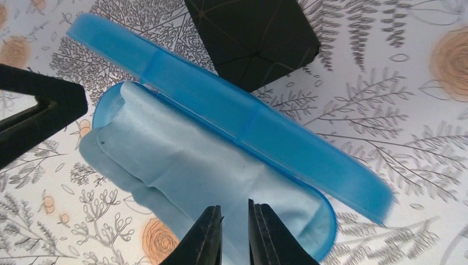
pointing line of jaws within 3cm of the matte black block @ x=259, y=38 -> nope
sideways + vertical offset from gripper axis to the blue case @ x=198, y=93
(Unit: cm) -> left by 1.4cm / up by 5.0cm
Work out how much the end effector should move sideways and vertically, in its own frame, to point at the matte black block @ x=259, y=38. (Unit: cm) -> right by 0.8cm / up by 6.4cm
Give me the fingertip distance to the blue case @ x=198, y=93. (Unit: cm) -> around 5.2cm
